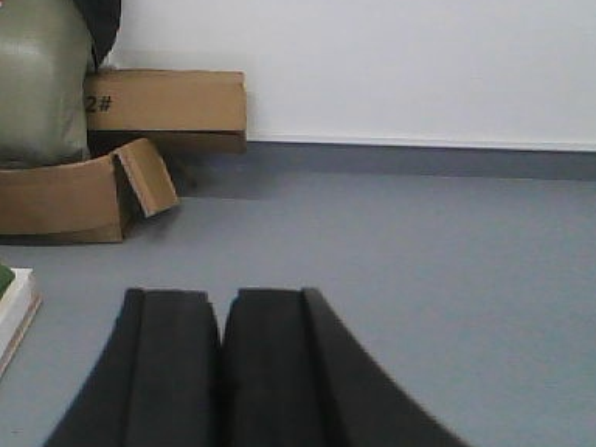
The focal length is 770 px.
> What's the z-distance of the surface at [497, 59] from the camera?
Roughly 2355 millimetres.
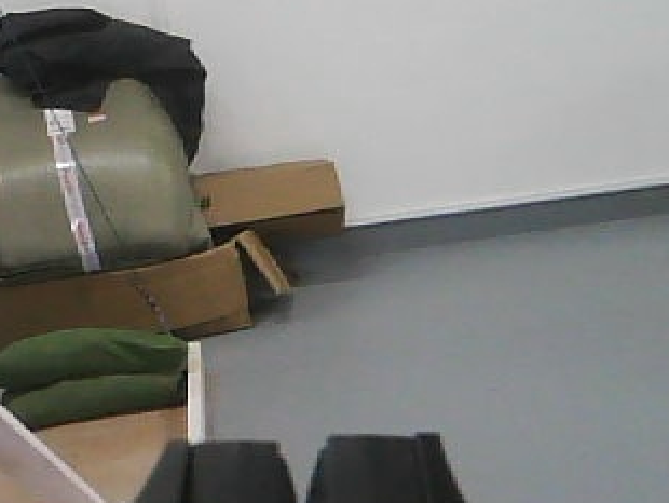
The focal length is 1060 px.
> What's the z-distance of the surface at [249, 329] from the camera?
Roughly 2890 millimetres.
